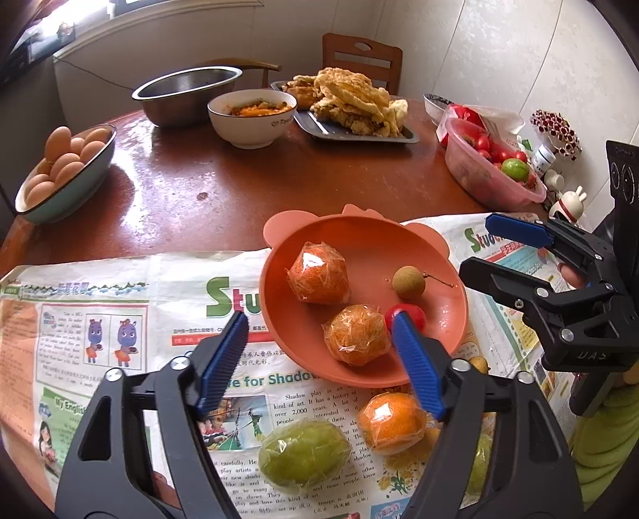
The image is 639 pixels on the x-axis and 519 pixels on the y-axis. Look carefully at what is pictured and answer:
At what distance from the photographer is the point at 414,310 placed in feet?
0.521

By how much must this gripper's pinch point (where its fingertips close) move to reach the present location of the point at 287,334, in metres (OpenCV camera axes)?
(-0.019, 0.012, 0.012)

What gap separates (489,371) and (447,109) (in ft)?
1.505

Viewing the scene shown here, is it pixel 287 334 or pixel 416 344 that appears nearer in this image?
pixel 416 344

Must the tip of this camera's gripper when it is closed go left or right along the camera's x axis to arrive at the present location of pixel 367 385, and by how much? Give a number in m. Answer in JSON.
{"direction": "right", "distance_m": 0.028}

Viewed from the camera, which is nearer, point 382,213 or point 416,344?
point 416,344

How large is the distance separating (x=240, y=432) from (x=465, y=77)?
1152 mm

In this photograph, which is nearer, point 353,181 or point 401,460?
point 401,460

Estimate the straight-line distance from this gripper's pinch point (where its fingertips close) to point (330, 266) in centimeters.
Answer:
3.6

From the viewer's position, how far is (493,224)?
160 mm

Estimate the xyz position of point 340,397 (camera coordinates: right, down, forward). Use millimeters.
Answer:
(14, 92, 141)

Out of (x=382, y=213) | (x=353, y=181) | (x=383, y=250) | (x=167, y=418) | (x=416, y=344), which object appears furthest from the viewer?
(x=353, y=181)

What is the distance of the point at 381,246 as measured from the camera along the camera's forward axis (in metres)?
0.208

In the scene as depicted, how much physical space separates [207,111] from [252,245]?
9.78 inches

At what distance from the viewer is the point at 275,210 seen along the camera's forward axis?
0.755 feet

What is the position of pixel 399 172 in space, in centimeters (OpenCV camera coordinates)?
(10.9, -11.3, 30.9)

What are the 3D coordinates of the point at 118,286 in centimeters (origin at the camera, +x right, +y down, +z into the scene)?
(-16.2, 2.5, 14.9)

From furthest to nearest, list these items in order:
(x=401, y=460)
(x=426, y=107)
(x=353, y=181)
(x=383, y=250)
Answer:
(x=426, y=107), (x=353, y=181), (x=383, y=250), (x=401, y=460)

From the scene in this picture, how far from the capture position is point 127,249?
0.575 feet

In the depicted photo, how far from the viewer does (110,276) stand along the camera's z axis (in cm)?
15.1

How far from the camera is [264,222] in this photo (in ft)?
0.717

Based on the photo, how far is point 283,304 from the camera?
0.157 metres

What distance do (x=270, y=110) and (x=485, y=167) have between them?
294 mm

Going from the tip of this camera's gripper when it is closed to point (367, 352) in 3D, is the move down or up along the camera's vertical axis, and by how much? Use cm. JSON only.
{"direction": "down", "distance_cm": 2.1}

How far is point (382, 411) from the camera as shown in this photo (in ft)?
0.359

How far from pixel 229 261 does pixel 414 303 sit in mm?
152

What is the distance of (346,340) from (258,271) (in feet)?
0.283
